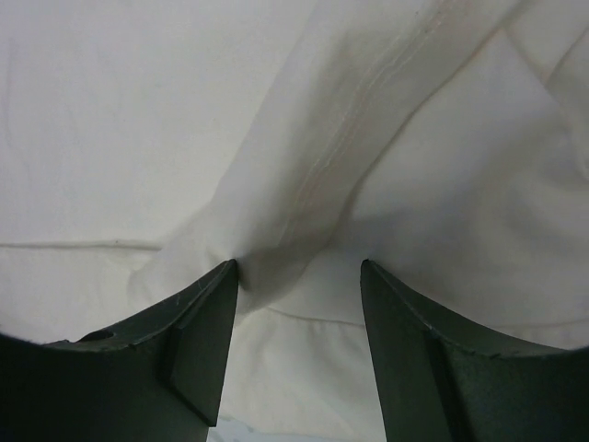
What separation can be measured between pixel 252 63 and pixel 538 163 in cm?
10.8

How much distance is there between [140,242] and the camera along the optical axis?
8.43 inches

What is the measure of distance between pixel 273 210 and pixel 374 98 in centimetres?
5.8

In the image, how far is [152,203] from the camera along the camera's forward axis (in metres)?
0.20

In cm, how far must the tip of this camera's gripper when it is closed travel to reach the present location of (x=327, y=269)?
1.7

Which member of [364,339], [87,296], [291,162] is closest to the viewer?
[291,162]

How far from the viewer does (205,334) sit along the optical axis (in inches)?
4.00

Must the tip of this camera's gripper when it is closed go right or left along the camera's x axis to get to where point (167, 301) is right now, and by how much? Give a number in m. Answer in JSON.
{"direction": "left", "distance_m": 0.036}

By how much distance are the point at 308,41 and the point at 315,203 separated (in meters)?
0.06

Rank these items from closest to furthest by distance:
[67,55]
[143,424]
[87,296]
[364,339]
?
[143,424]
[364,339]
[67,55]
[87,296]

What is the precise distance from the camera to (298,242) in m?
0.15

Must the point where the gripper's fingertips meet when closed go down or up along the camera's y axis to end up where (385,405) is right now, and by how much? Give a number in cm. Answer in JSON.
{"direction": "down", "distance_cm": 3.7}

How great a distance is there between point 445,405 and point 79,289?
280 millimetres

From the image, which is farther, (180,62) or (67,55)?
(67,55)

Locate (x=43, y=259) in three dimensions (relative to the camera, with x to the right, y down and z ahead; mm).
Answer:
(-199, 25, 276)

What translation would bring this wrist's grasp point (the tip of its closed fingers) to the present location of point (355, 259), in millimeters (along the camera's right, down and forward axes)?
(24, -4, 3)

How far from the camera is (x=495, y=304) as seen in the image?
5.24 inches

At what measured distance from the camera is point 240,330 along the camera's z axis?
202 mm

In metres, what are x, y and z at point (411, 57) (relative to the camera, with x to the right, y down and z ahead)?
(0.036, -0.055, 0.117)

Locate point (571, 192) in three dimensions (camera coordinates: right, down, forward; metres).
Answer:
(0.083, -0.010, 0.111)

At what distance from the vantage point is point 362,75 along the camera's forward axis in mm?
124

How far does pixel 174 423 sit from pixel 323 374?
0.12 metres

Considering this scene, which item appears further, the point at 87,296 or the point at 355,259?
the point at 87,296

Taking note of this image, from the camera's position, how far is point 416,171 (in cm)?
12.9

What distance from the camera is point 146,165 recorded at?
0.19m

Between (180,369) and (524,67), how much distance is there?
12.4 cm

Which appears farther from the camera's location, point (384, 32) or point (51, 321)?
point (51, 321)
